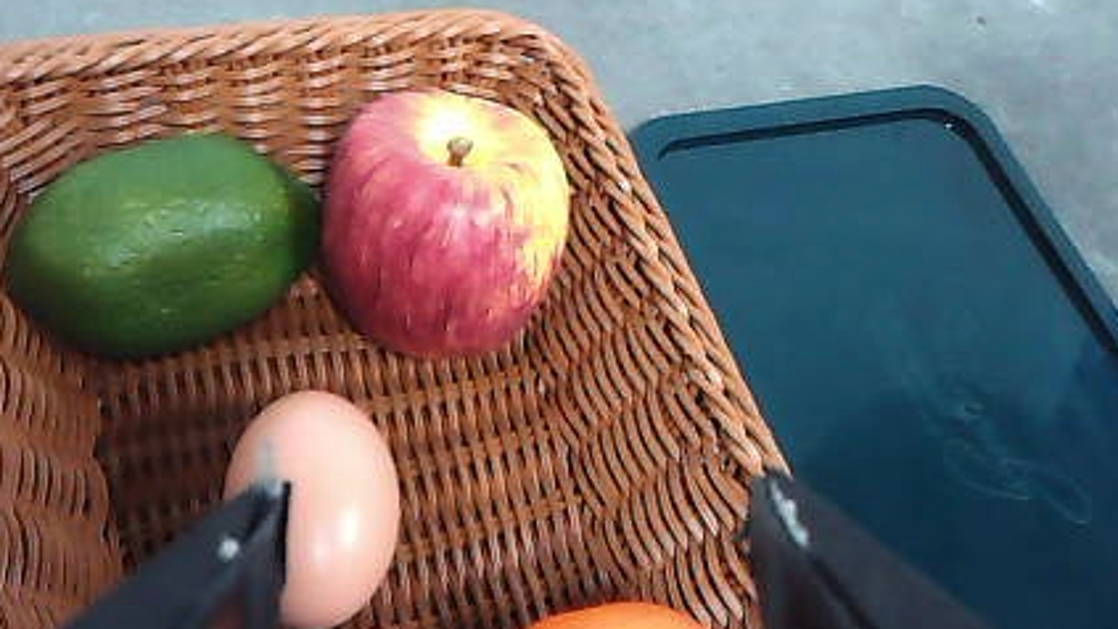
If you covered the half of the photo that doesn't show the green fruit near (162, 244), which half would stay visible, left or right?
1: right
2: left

2

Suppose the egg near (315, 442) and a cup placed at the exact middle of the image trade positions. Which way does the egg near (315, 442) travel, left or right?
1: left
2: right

2

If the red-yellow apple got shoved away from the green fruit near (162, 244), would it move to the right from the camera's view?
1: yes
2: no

1

